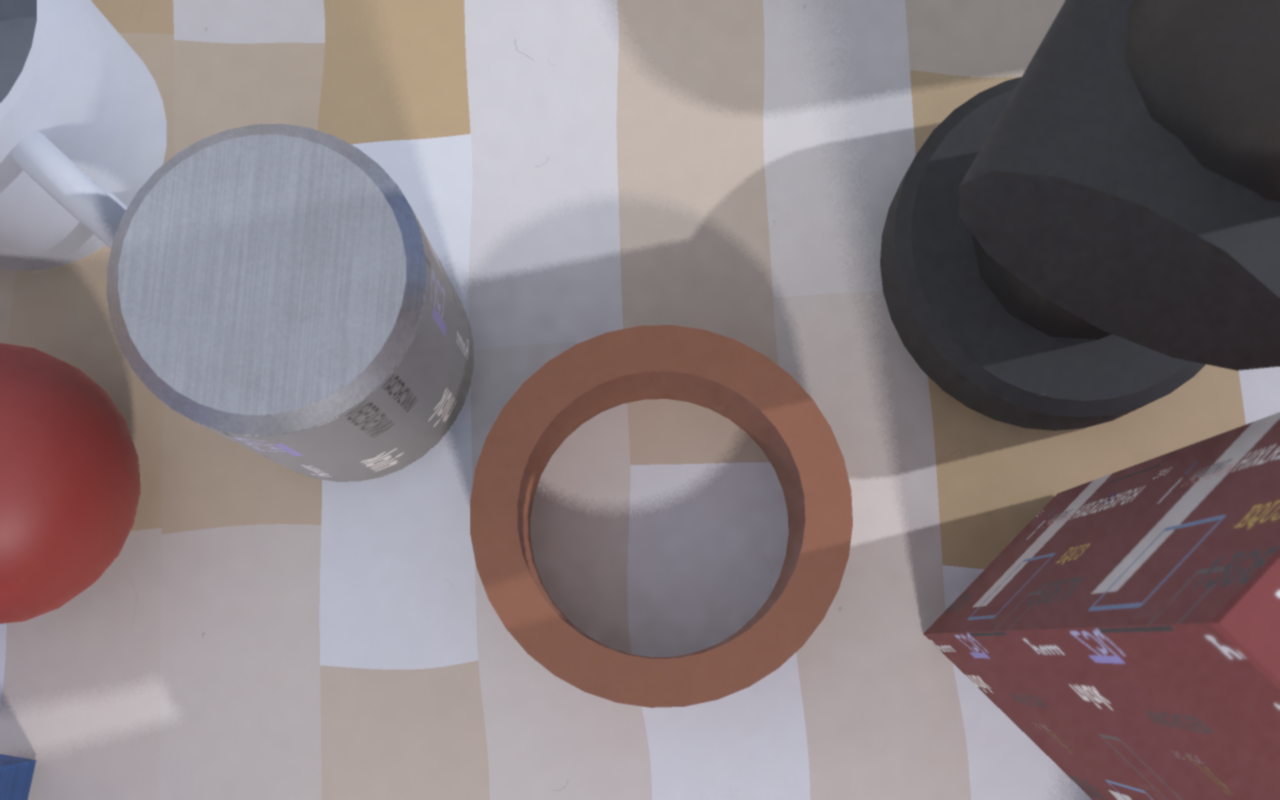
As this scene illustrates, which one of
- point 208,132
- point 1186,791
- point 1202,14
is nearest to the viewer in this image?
point 1202,14

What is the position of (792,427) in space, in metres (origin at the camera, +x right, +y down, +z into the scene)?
(0.040, 0.007, 0.409)

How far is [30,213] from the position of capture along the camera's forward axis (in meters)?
0.421

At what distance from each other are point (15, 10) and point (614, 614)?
0.846ft

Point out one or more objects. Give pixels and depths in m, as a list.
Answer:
- can (291, 303): 0.351 m

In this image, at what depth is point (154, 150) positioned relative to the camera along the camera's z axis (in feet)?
1.515

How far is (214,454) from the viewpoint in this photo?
457 millimetres

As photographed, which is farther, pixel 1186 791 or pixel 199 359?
pixel 199 359

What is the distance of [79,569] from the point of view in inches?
16.04

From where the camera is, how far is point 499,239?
1.532 feet

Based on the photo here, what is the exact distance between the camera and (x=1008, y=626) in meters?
0.347

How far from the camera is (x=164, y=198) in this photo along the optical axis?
0.355 m

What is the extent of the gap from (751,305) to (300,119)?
0.491ft

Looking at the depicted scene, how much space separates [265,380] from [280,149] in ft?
0.178

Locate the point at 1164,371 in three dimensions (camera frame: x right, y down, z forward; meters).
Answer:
(0.144, -0.008, 0.425)

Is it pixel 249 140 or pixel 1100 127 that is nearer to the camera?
pixel 1100 127

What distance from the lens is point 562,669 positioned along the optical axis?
399 mm

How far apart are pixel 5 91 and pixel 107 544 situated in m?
0.154
